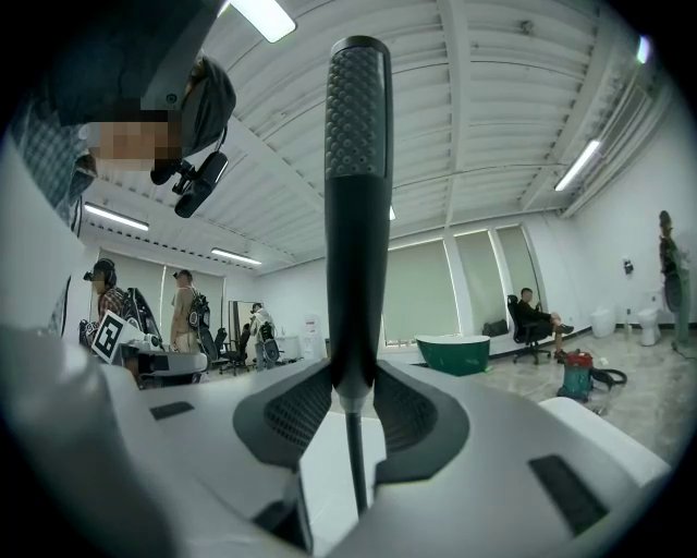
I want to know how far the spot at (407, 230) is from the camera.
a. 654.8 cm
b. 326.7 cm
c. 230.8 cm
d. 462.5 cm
b
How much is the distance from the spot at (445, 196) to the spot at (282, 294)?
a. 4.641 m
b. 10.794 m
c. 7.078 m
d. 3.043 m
a
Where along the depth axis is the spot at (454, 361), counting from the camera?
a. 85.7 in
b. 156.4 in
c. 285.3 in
a
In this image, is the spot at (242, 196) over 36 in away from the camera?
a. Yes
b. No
a
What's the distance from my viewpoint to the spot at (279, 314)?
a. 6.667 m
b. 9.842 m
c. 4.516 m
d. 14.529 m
c
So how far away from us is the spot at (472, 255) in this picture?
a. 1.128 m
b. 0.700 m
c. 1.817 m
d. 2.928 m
d
